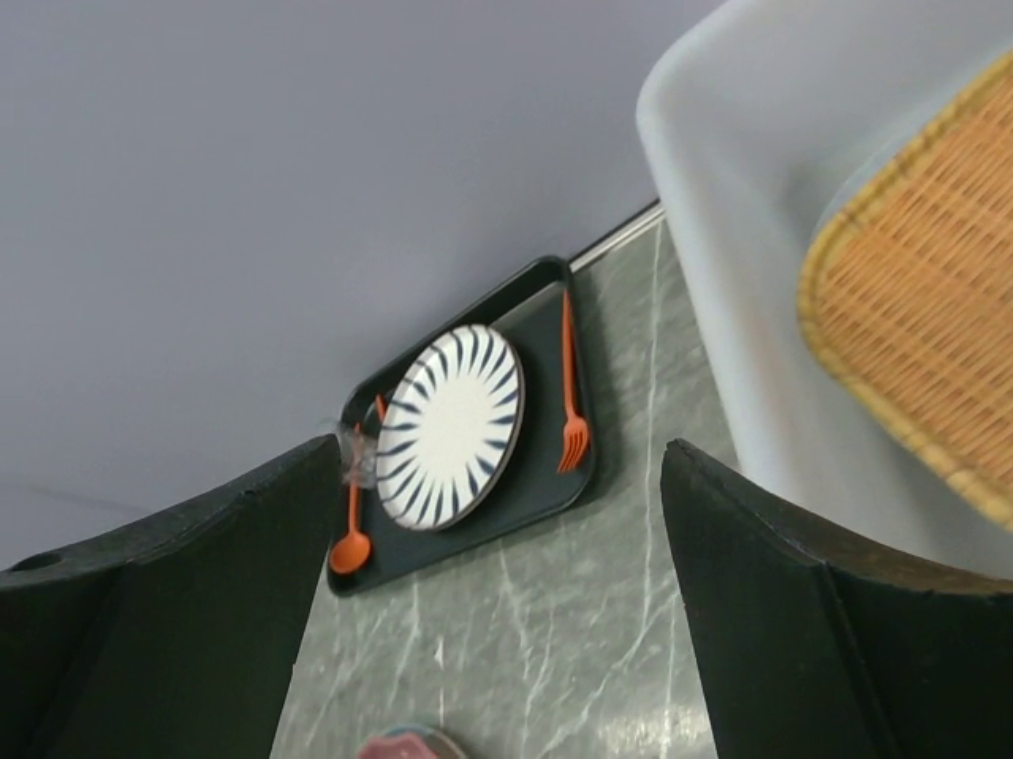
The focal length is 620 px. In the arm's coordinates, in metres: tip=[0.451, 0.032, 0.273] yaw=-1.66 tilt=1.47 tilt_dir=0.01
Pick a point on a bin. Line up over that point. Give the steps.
Bin: at (744, 192)
Where the gripper would land: (875, 615)
Error right in the picture ~ 0.009 m (measured parallel to the ground, though from here the point appears left of the landing spot)
Error up in the picture ~ 0.252 m
Picture right, in the arm's axes = (cos(yaw), sin(yaw)) = (cos(-1.66), sin(-1.66)) = (-0.089, -0.996)
Picture up, in the arm's axes = (-sin(yaw), cos(yaw)) = (0.996, -0.089)
Move = error right * picture right + error up * picture up = 0.009 * (-0.089, -0.996) + 0.252 * (0.996, -0.089) = (0.250, -0.031) m
Target = tip + move = (0.451, 0.032) + (0.250, -0.031) = (0.701, 0.001) m
Length of the move = sqrt(0.250**2 + (-0.031)**2) = 0.252 m
Already lined up (within 0.02 m)? 0.252 >= 0.02, so no
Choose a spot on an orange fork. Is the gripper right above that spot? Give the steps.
Orange fork: at (569, 429)
Where the gripper would land: (875, 615)
Error right in the picture ~ -0.177 m
Error up in the picture ~ 0.160 m
Picture right, in the arm's axes = (cos(yaw), sin(yaw)) = (cos(-1.66), sin(-1.66)) = (-0.089, -0.996)
Picture up, in the arm's axes = (-sin(yaw), cos(yaw)) = (0.996, -0.089)
Move = error right * picture right + error up * picture up = -0.177 * (-0.089, -0.996) + 0.160 * (0.996, -0.089) = (0.175, 0.162) m
Target = tip + move = (0.451, 0.032) + (0.175, 0.162) = (0.626, 0.194) m
Length of the move = sqrt(0.175**2 + 0.162**2) = 0.238 m
Lined up (within 0.02 m)? 0.238 >= 0.02, so no
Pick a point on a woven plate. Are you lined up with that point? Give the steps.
Woven plate: at (933, 299)
Where the gripper would land: (875, 615)
Error right in the picture ~ 0.080 m
Error up in the picture ~ 0.117 m
Picture right, in the arm's axes = (cos(yaw), sin(yaw)) = (cos(-1.66), sin(-1.66)) = (-0.089, -0.996)
Picture up, in the arm's axes = (-sin(yaw), cos(yaw)) = (0.996, -0.089)
Move = error right * picture right + error up * picture up = 0.080 * (-0.089, -0.996) + 0.117 * (0.996, -0.089) = (0.109, -0.090) m
Target = tip + move = (0.451, 0.032) + (0.109, -0.090) = (0.560, -0.058) m
Length of the move = sqrt(0.109**2 + (-0.090)**2) = 0.141 m
Lined up (within 0.02 m)? 0.141 >= 0.02, so no
